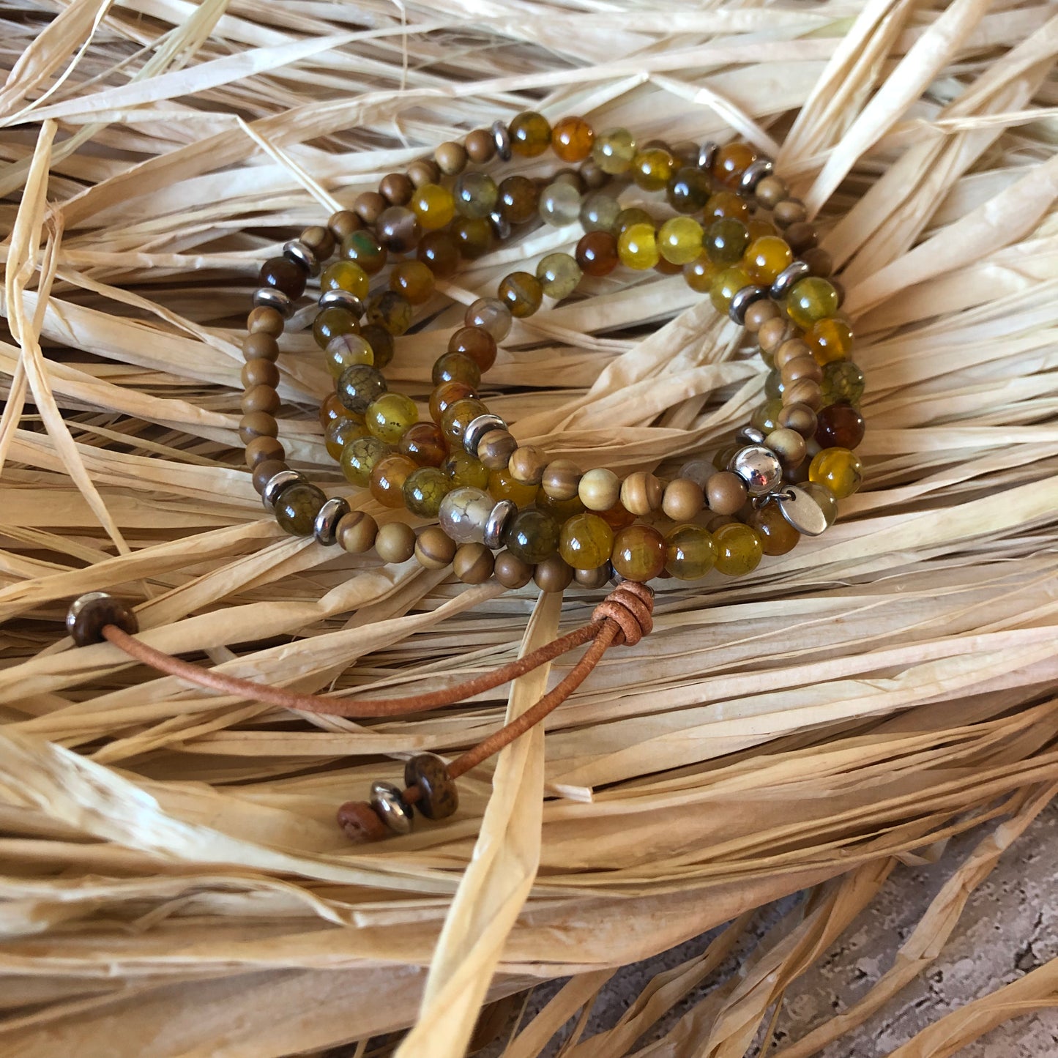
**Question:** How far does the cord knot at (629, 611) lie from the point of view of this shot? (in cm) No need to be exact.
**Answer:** 17 centimetres

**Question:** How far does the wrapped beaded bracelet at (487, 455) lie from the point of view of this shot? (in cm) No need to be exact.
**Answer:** 18 centimetres

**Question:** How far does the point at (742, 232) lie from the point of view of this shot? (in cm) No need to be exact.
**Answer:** 20 centimetres

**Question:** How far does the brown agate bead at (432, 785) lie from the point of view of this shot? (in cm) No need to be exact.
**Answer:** 15 centimetres

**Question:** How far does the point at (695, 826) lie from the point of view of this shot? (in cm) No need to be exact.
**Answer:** 16 centimetres

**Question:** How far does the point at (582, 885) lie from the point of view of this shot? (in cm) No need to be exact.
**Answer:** 15 centimetres

